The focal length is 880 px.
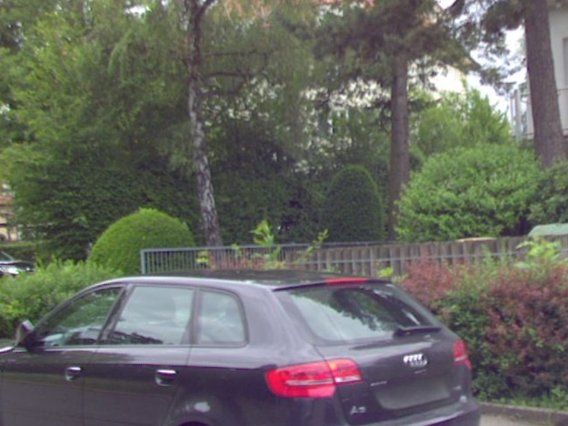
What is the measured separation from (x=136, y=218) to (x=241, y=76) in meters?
7.10

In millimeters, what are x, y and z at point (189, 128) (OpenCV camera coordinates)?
(-2137, -1894, 20675)

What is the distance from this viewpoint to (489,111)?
1628 inches

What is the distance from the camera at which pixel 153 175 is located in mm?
21238

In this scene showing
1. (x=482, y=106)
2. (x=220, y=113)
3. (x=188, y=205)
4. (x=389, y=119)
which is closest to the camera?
(x=188, y=205)

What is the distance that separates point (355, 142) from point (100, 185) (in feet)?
43.3

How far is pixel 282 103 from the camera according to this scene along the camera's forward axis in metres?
25.2

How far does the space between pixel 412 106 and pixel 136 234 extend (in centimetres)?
1605

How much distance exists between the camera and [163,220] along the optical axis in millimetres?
17108

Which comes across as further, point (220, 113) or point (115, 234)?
point (220, 113)

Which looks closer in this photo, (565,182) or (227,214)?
(565,182)

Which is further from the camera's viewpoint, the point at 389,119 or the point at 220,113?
the point at 389,119

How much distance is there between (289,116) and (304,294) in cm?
1902

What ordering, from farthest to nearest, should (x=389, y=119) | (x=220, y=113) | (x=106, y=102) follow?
1. (x=389, y=119)
2. (x=220, y=113)
3. (x=106, y=102)

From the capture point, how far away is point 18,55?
3547 centimetres

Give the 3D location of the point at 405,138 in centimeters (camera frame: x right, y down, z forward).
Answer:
(399, -236, 2854)

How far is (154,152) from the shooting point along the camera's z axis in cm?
2166

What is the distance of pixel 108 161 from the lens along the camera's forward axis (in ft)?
65.9

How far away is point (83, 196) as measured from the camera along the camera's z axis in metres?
19.4

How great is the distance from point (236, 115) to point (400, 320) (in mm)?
19025

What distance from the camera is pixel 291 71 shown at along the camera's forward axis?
22.2m

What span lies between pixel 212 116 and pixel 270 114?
1605mm

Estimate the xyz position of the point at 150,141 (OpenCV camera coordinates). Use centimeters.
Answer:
(-321, -168, 2191)
